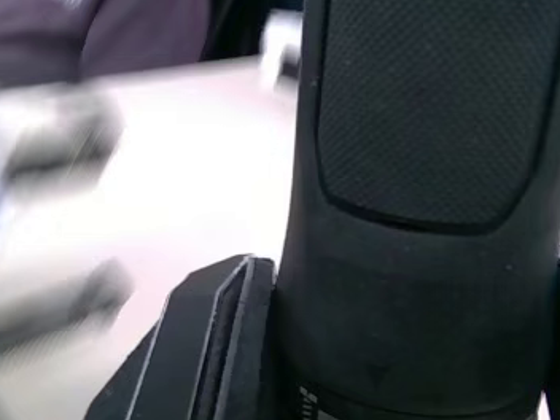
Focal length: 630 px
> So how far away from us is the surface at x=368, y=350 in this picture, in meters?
around 0.072 meters
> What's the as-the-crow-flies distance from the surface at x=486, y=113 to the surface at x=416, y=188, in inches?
around 0.4 inches
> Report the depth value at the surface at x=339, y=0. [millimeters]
around 66 millimeters
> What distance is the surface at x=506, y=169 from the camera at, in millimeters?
around 64 millimeters
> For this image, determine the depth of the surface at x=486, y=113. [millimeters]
around 63 millimeters
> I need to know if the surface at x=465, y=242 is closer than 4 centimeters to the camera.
no
